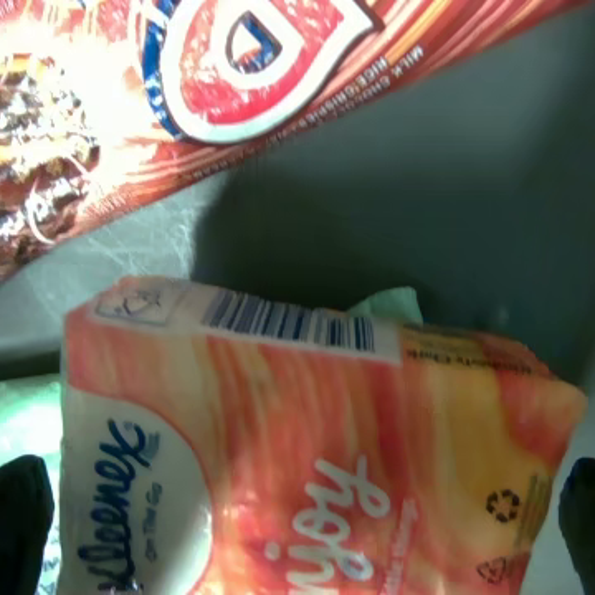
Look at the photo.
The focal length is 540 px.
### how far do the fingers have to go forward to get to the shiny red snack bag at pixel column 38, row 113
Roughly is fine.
Approximately 2 centimetres.

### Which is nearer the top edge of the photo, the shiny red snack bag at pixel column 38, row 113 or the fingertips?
The shiny red snack bag at pixel column 38, row 113 is nearer the top of the photo than the fingertips.

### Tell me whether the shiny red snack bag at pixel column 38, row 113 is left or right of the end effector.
Hmm, left.

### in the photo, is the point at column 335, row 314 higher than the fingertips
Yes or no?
Yes.

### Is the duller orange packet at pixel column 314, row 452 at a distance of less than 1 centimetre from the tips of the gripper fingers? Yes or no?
no

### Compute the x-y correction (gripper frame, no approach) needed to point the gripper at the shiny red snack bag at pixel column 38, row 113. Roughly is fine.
You'd move 4 centimetres left and 6 centimetres up.

